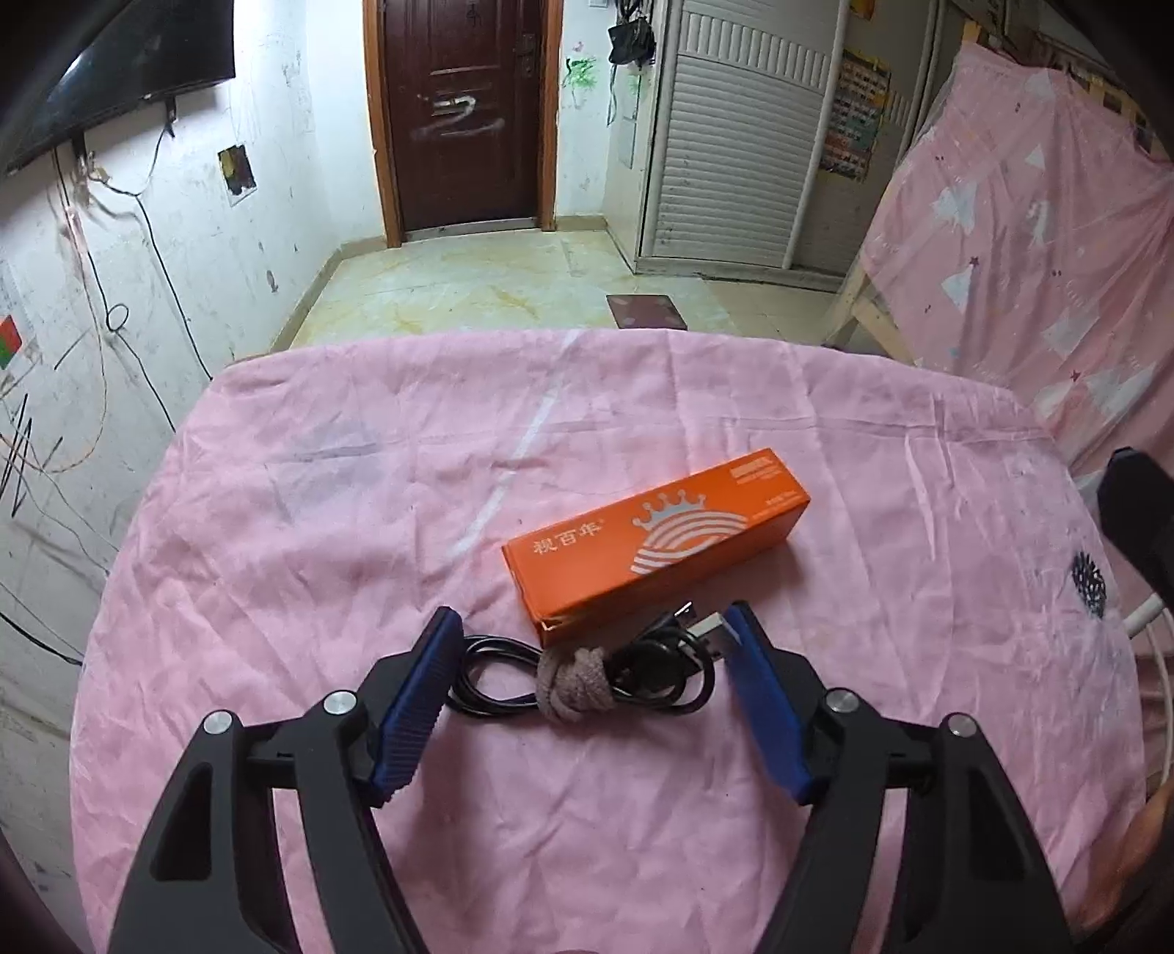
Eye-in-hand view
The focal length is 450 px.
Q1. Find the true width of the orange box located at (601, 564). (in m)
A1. 0.029 metres

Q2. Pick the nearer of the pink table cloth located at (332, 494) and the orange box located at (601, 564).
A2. The orange box

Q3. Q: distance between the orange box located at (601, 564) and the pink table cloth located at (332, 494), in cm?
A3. 10.4 centimetres

